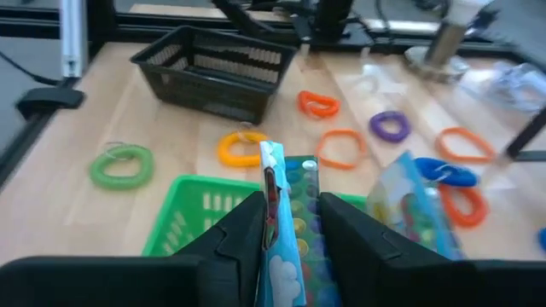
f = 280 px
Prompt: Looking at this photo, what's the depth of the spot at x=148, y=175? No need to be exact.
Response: 24 cm.

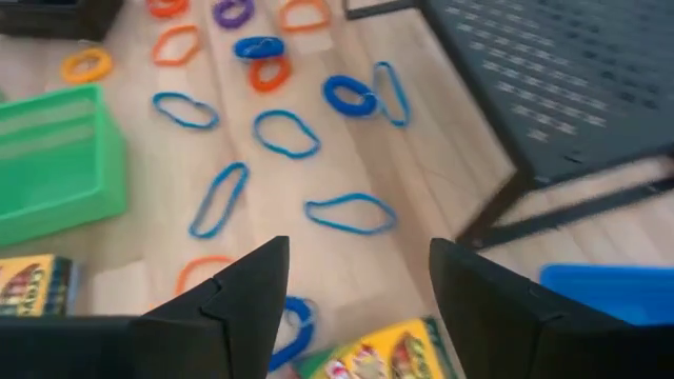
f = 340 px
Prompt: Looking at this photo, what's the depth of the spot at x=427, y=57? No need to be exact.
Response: 37 cm.

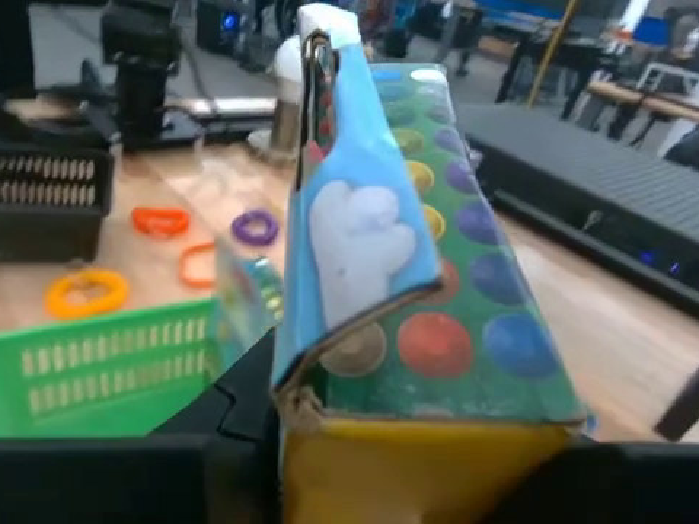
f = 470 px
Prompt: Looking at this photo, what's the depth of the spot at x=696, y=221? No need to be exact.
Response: 33 cm.

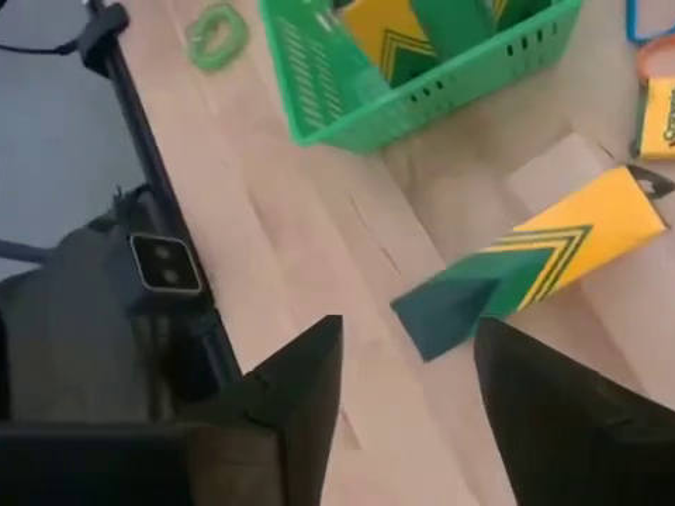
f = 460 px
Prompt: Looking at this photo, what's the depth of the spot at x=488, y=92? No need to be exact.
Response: 24 cm.

